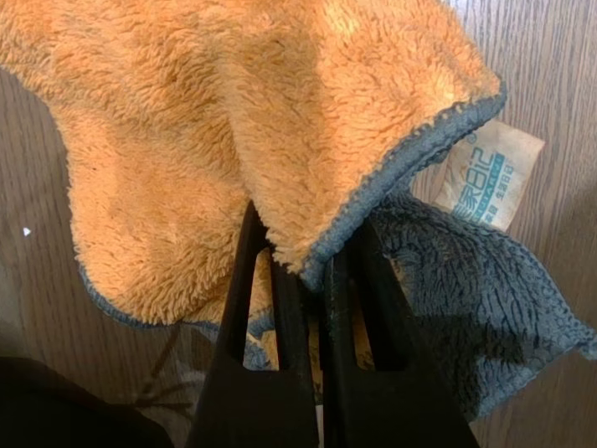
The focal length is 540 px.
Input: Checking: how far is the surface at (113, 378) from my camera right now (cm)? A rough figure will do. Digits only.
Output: 53
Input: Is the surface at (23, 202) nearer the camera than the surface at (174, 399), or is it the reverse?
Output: surface at (23, 202)
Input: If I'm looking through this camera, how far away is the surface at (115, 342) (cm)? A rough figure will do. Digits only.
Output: 51
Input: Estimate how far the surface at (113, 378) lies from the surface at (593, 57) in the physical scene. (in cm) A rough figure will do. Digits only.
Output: 52
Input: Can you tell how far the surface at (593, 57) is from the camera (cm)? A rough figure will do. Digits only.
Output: 45
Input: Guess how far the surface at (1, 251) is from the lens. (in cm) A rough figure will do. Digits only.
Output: 46
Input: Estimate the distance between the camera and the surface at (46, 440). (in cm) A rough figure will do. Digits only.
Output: 44
